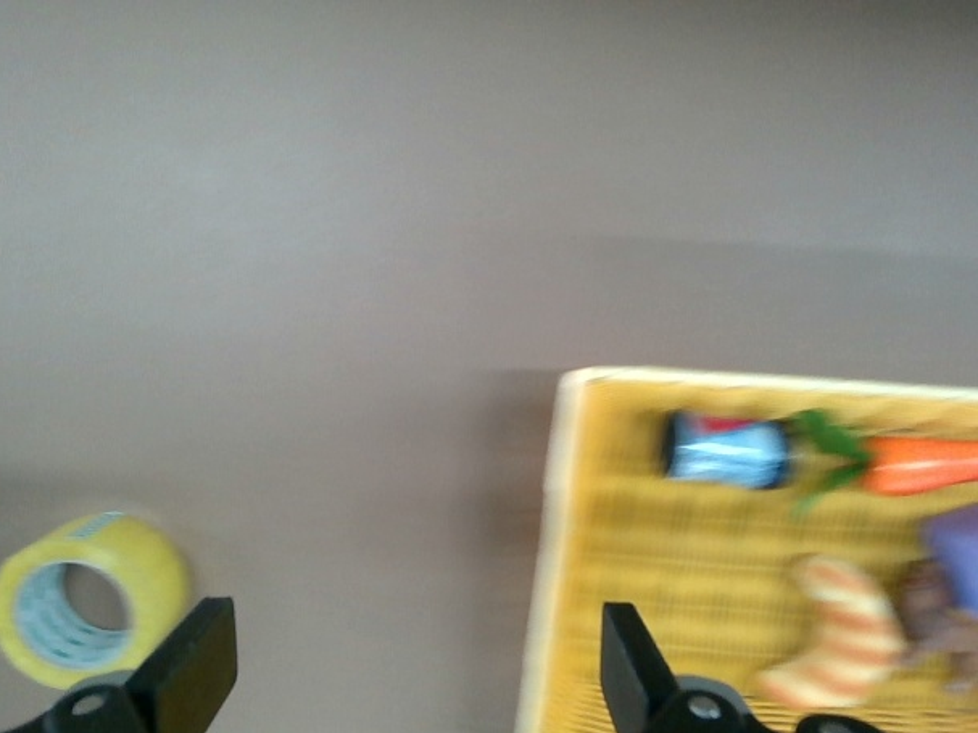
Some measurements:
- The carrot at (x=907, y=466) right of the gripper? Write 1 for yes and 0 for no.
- 1
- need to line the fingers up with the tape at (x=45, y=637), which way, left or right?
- left
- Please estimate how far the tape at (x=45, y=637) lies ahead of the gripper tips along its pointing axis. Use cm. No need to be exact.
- around 25cm
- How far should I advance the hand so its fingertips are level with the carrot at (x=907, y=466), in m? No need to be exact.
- around 0.24m
